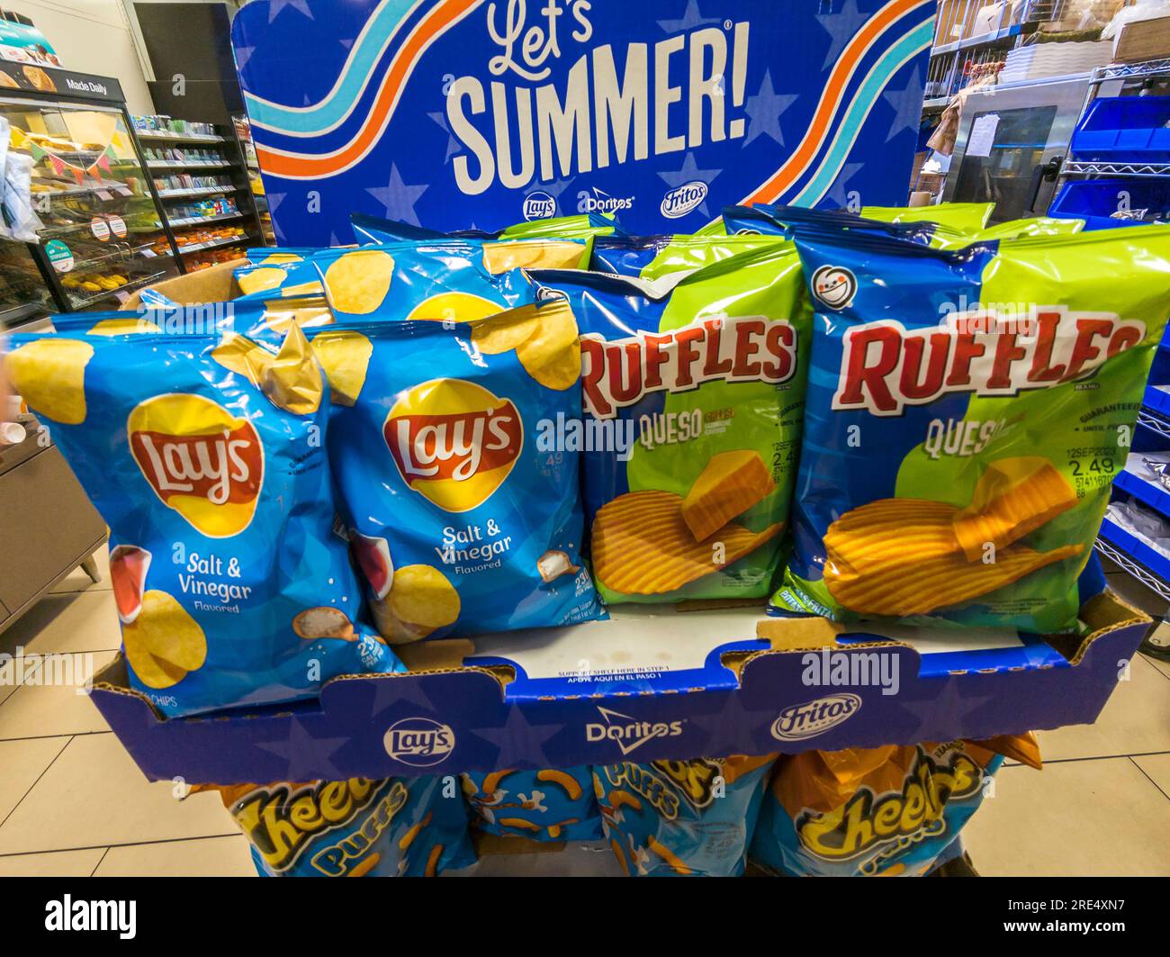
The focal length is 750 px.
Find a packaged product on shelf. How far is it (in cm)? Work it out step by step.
Position in the image: (689, 421)
Edges: (675, 600), (706, 266)
Span in the image = sqrt((706 - 675)**2 + (600 - 266)**2) = 335 px
True span ~ 20.4 cm
Depth = focal length * true span / span in the image = 750 * 20.4 / 335 = 45.7 cm
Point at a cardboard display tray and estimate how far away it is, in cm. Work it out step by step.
Position in the image: (642, 699)
Edges: (117, 733), (1133, 651)
Span in the image = sqrt((1133 - 117)**2 + (733 - 651)**2) = 1019 px
True span ~ 57.5 cm
Depth = focal length * true span / span in the image = 750 * 57.5 / 1019 = 42.3 cm
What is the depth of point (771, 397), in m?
0.451
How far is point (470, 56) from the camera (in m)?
0.537
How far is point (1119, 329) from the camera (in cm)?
39.2
